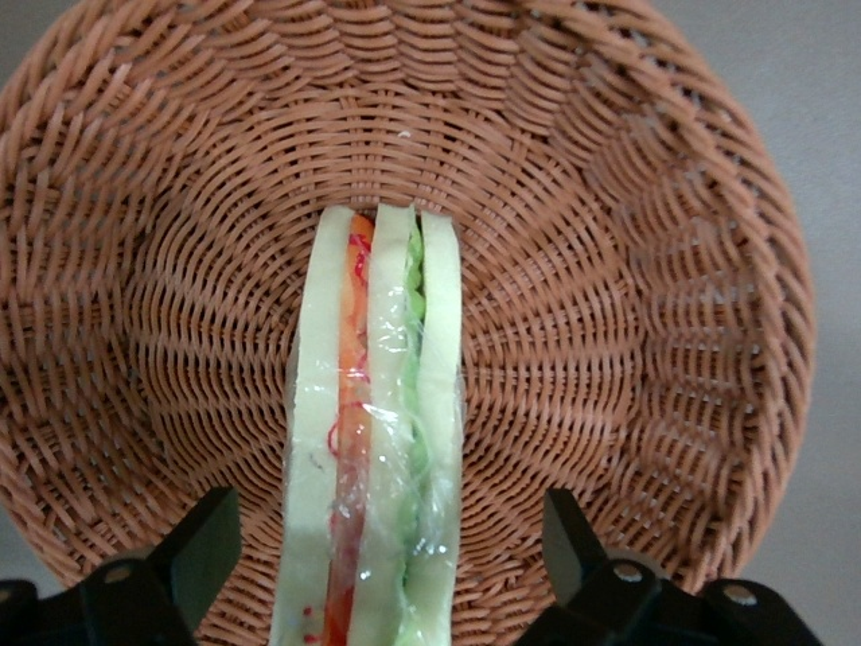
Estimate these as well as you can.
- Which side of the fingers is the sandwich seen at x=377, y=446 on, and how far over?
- Left by 0.4 cm
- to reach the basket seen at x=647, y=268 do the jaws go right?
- Yes
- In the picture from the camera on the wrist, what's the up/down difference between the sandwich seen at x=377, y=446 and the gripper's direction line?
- Up by 2.3 cm
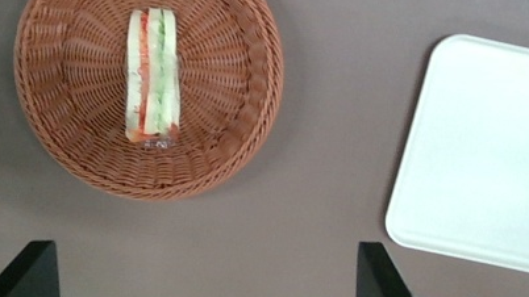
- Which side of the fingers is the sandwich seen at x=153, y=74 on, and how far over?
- Left by 8.2 cm
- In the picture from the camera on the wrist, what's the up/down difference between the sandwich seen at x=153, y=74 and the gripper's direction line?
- Up by 0.5 cm
